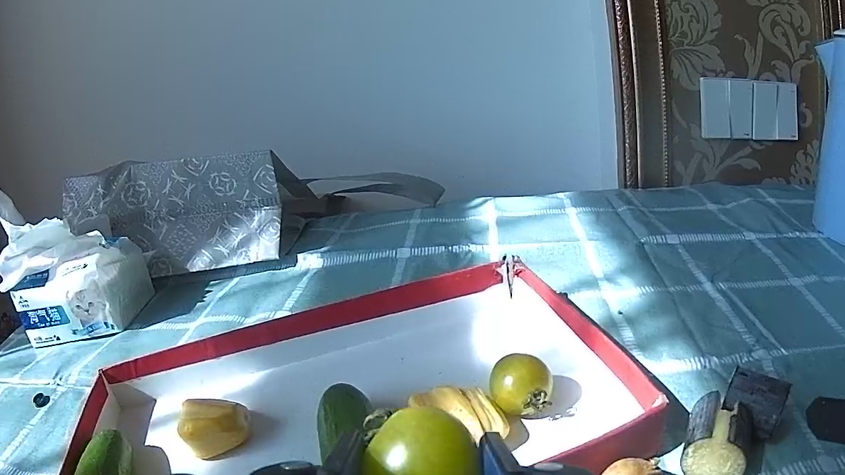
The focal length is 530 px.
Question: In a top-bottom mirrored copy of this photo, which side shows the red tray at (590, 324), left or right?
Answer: Right.

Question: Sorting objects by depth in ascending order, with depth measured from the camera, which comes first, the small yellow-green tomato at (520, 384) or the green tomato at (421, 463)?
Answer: The green tomato.

